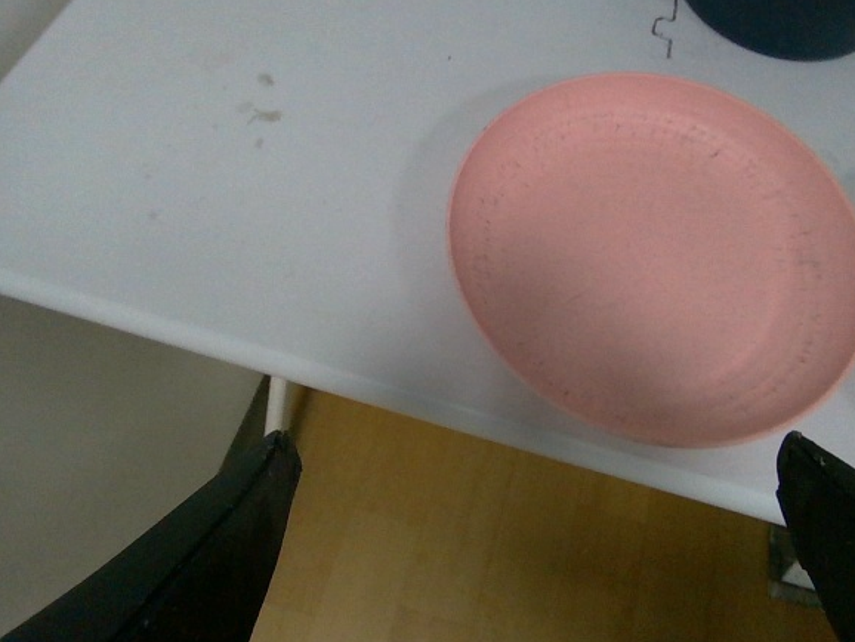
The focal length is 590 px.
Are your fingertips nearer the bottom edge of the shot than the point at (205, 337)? yes
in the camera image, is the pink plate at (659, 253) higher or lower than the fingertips higher
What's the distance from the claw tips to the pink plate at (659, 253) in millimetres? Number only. 261
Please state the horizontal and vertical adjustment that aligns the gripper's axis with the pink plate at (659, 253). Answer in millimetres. right 98; down 70
